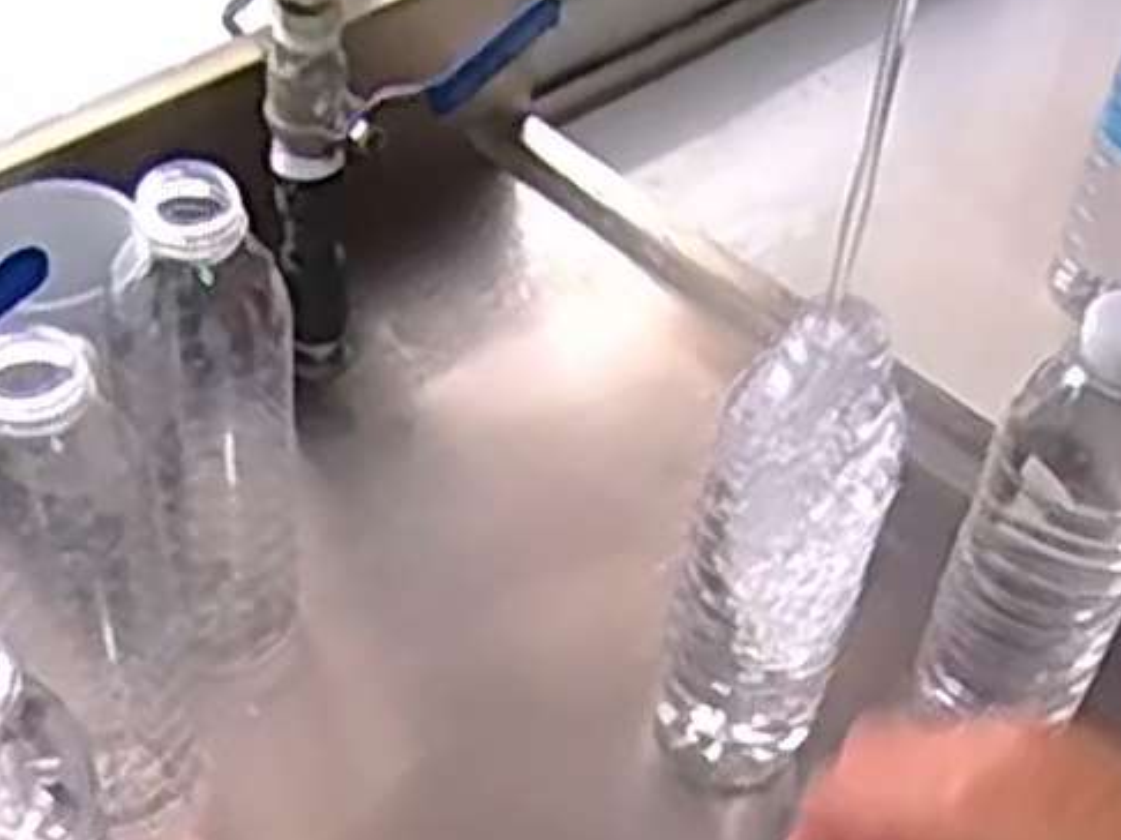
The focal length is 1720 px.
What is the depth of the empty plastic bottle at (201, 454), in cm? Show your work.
Opposite edges: (164, 164), (262, 685)
Actual span: about 18.4 cm
Span in the image = sqrt((262 - 164)^2 + (685 - 164)^2) = 530 px
Depth = focal length * actual span / span in the image = 1720 * 18.4 / 530 = 59.7 cm
